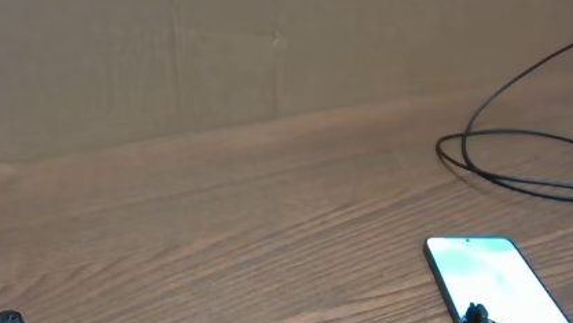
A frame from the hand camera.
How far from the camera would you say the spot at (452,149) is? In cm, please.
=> Its depth is about 58.4 cm.
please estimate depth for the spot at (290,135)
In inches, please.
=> 24.5 in from the camera.
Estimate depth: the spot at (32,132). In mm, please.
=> 528 mm or so.
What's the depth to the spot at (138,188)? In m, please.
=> Depth: 0.488 m.
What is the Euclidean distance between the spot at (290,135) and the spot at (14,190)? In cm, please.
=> They're about 35.1 cm apart.
